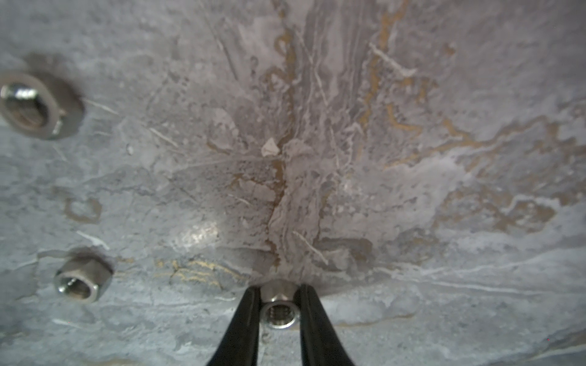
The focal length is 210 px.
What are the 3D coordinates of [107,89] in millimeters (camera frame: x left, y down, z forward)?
(54, -26, 63)

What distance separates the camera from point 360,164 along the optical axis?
0.246ft

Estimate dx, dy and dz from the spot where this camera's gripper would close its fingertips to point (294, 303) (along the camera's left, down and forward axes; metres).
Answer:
(-0.005, 0.000, -0.005)

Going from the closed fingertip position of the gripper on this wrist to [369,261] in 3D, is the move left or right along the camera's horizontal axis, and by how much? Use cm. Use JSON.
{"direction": "right", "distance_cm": 3.9}

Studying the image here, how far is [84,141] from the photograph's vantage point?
0.068 metres

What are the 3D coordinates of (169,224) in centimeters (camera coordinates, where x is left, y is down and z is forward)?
(4.4, 1.6, 8.1)

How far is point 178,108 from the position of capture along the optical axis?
0.066 metres

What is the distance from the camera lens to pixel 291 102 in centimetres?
6.7

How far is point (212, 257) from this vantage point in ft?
0.288

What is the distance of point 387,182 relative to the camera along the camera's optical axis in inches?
3.07

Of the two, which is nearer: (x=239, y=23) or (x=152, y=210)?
(x=239, y=23)

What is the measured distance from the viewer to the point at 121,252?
0.279 feet

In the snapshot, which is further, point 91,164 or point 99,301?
point 99,301

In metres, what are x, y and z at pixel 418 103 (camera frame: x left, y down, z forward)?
(-0.046, -0.024, 0.068)

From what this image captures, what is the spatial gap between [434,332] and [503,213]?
2.76 inches

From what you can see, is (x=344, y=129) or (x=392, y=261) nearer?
(x=344, y=129)

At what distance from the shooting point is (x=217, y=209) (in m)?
0.080

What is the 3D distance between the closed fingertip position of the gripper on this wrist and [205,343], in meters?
0.052

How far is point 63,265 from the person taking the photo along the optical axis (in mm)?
84

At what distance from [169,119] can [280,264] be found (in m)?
0.068

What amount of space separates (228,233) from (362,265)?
61 mm

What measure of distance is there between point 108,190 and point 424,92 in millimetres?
115

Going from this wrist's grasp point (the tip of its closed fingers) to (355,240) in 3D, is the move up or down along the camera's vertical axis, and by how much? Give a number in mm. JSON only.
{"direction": "up", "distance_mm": 27}

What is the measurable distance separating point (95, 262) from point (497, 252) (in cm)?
17.6

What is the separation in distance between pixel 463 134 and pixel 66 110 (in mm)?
133
